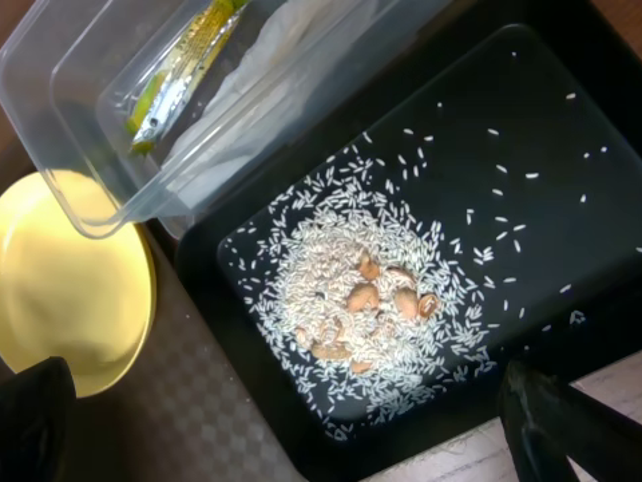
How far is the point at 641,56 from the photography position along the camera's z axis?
0.803 feet

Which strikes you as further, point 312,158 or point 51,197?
point 51,197

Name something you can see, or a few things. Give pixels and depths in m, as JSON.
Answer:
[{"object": "wrapper", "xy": [178, 74], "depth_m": 0.276}]

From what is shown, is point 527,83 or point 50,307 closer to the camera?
point 527,83

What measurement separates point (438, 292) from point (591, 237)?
8.8 centimetres

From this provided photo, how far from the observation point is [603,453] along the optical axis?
0.070 m

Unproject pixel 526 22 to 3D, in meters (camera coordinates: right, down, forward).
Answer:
(0.116, -0.124, 0.255)

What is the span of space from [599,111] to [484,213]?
0.080m

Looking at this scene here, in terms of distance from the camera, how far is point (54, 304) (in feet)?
1.163

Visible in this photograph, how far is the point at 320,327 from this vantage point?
29.7 cm

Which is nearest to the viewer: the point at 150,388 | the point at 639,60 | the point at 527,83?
the point at 639,60

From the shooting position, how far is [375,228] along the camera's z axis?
0.933ft

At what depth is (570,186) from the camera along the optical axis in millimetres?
257

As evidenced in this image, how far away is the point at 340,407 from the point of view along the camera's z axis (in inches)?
11.81

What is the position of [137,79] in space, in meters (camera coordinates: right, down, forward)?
(-0.135, -0.118, 0.306)

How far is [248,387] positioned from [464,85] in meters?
0.234

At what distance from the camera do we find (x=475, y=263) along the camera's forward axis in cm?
27.2

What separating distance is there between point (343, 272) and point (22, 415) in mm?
228
